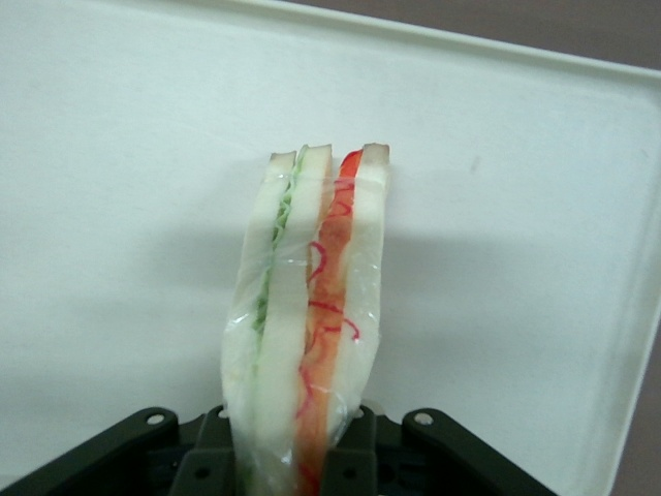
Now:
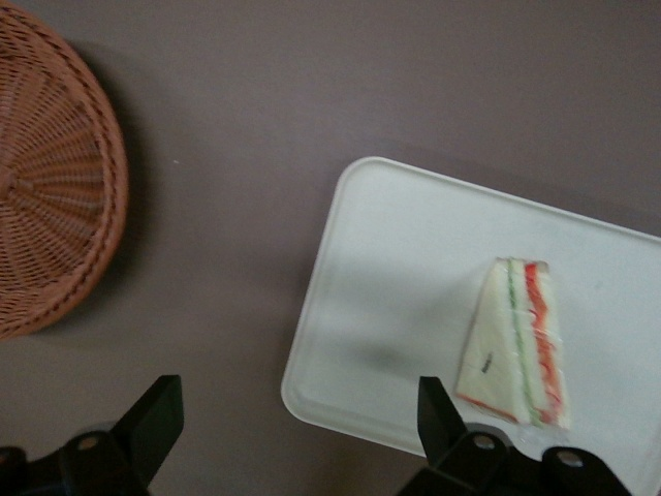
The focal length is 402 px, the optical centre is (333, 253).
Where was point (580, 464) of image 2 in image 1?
on the gripper
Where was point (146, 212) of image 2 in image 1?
out of view
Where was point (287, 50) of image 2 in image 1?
out of view
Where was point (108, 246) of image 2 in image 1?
out of view
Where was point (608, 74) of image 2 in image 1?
out of view
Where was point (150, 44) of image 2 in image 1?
out of view
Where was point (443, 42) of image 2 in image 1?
out of view
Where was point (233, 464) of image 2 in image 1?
out of view
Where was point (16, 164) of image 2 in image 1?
out of view
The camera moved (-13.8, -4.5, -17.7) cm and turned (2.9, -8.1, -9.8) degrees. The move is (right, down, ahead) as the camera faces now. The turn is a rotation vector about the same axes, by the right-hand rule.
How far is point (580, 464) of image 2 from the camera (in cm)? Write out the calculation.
Match in image 1: it moves with the camera, so can't triangulate
Estimated depth: about 9.2 cm
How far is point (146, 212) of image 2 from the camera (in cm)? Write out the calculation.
Match in image 1: out of view, so can't triangulate
Estimated depth: about 38.6 cm
